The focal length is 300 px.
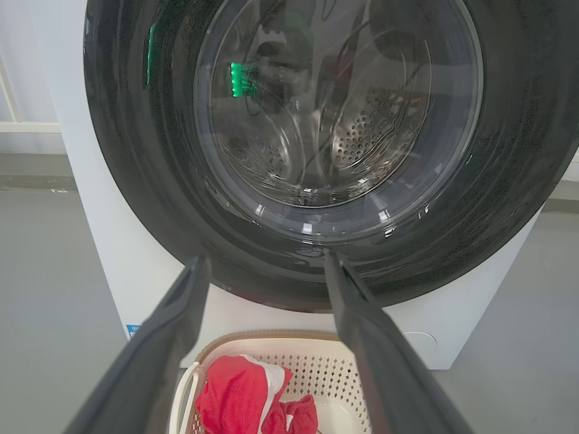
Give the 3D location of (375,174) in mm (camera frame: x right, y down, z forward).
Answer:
(106, -53, 376)

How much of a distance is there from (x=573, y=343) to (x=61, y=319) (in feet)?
3.51

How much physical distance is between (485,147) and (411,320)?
0.946 ft

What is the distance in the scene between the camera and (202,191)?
325 mm

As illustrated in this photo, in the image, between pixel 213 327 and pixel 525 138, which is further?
pixel 213 327

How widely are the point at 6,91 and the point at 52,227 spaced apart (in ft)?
1.63

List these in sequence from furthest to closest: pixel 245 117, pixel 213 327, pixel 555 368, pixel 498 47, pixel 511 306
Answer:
pixel 511 306 > pixel 555 368 > pixel 213 327 > pixel 245 117 > pixel 498 47

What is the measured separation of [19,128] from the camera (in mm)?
945

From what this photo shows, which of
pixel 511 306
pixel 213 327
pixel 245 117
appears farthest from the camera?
pixel 511 306

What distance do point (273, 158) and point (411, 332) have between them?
0.35m

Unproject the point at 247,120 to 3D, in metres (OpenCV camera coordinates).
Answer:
(-0.047, -0.108, 0.328)

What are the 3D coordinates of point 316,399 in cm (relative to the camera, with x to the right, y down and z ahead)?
(4.4, 30.1, 49.7)

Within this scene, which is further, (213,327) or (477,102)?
(213,327)

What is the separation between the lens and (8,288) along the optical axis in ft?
2.08

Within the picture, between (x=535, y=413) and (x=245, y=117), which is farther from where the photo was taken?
(x=535, y=413)

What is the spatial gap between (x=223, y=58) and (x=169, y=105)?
6.9cm

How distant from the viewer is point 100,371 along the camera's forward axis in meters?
0.50

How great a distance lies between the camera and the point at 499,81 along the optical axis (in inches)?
10.38

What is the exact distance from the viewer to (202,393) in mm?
357

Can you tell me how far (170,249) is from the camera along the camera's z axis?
13.27 inches

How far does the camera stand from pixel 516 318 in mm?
694

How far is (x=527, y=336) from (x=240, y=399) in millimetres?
642

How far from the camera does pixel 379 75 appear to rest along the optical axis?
0.31 meters
